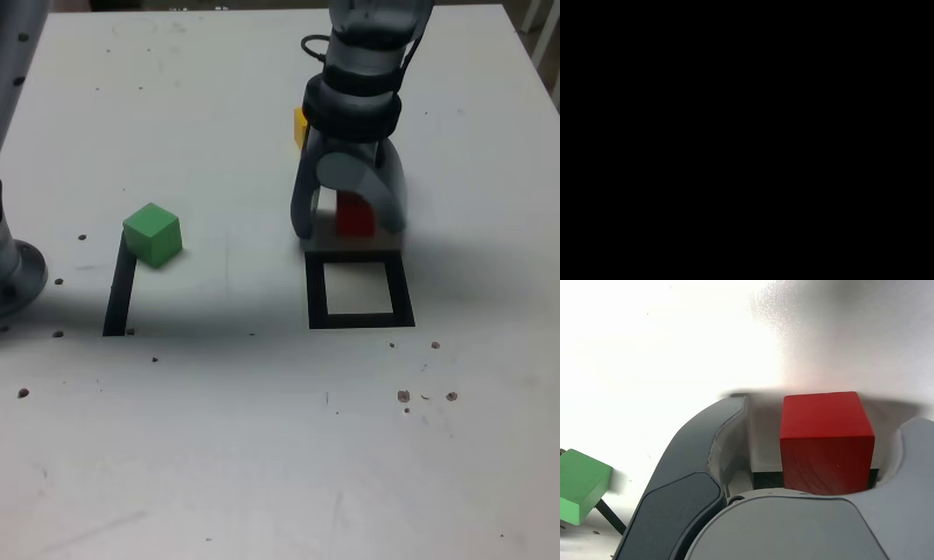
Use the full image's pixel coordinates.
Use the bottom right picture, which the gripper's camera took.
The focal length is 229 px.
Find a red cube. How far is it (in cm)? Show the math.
Location: (826, 437)
Edges: (780, 443), (874, 443)
Apparent size = 874 - 780 = 94 px
Actual size ≈ 3.9 cm
Distance from the camera = focal length * actual size / apparent size = 229 * 3.9 / 94 = 9.5 cm
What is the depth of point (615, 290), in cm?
11.8
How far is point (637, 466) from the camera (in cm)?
19.9
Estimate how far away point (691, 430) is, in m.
0.095
